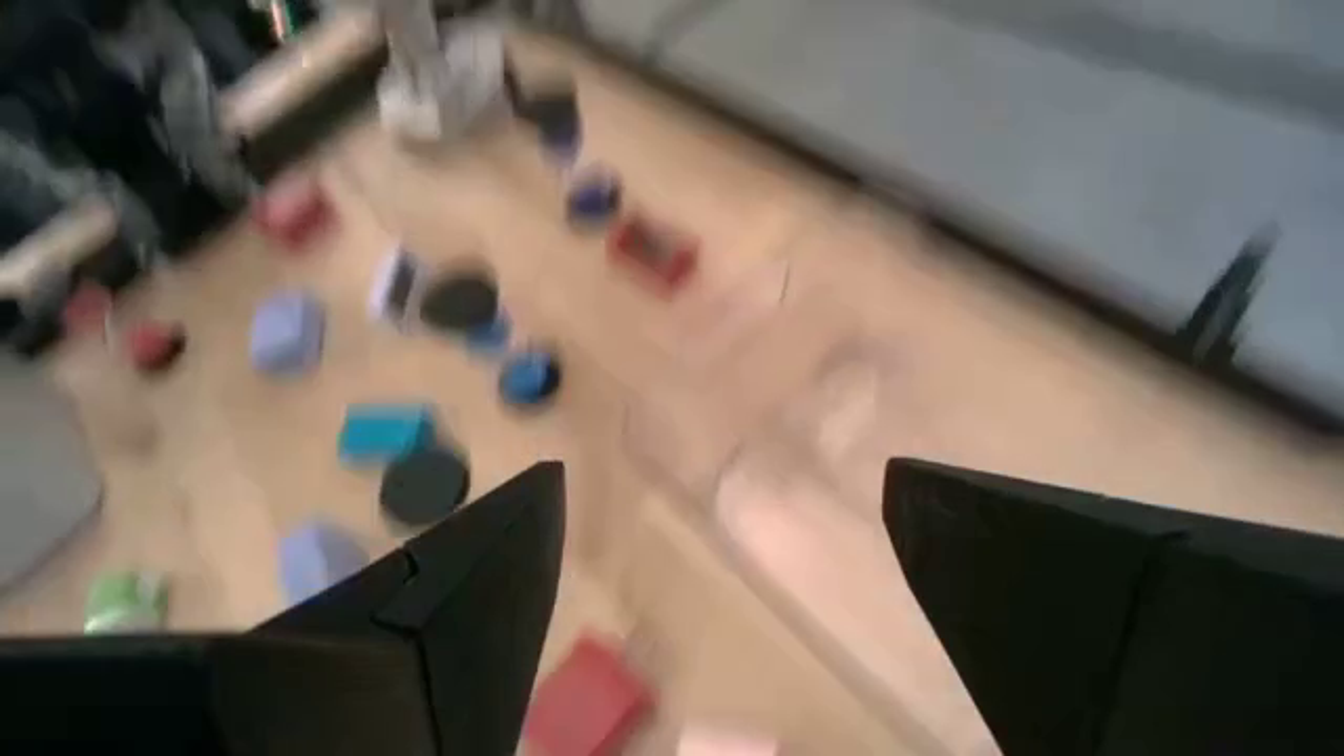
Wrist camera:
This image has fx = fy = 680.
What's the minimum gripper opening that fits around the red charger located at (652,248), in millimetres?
41

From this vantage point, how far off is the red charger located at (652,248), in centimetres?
47.3

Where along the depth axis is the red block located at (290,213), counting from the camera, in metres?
0.586

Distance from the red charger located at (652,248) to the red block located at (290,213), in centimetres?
33.9

